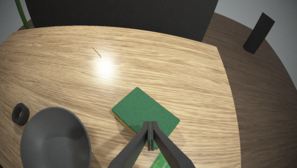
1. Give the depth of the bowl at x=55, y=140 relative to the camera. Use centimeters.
I'd say 18.0 centimeters.
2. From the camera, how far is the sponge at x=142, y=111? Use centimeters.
That's 21.4 centimeters.
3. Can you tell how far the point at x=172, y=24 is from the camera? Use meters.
0.573 meters from the camera.
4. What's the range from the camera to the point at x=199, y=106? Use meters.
0.264 meters.
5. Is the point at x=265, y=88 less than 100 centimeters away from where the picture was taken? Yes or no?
no
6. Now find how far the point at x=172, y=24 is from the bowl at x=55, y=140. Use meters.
0.642 meters
